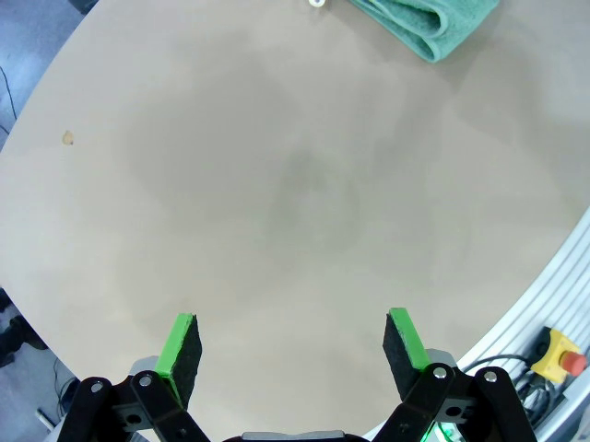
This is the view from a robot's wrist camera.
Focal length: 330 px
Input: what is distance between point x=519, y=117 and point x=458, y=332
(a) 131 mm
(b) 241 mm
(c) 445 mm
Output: b
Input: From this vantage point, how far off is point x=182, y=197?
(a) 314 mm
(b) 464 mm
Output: a
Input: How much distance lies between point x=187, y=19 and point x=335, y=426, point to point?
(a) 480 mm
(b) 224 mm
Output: a
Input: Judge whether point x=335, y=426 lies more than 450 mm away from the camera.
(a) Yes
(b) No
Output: b
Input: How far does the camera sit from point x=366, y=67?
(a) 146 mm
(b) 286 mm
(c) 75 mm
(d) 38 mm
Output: b
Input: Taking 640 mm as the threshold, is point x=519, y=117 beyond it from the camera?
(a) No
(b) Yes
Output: a
